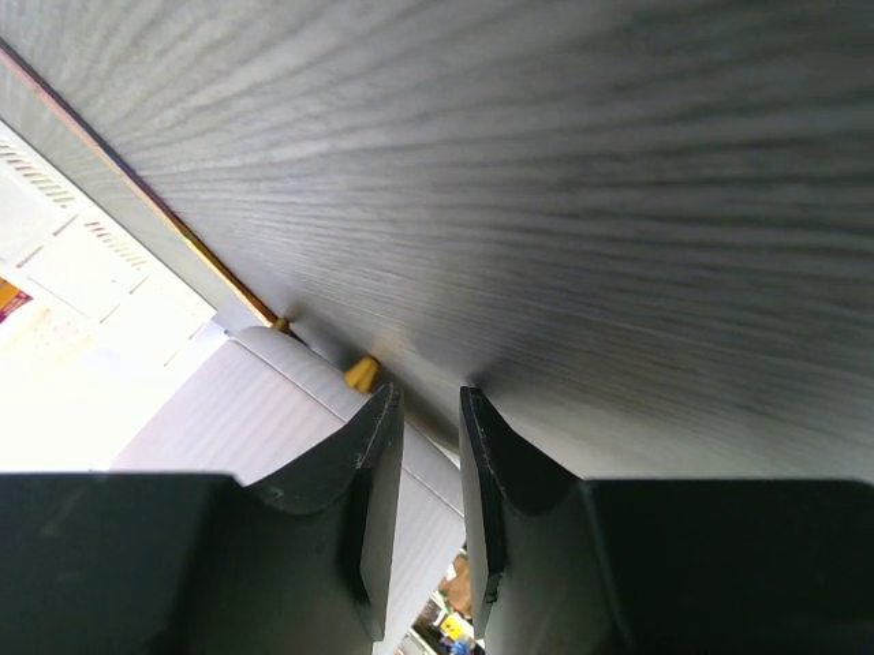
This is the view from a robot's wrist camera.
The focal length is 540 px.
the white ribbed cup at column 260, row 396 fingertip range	8.3 centimeters.
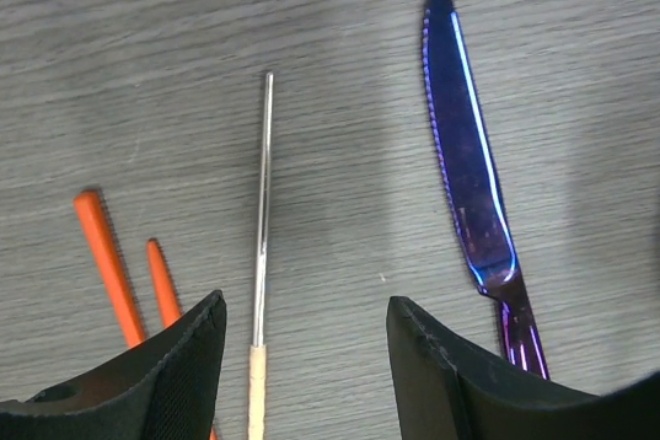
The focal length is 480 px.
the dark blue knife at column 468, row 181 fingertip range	7.4 centimeters.
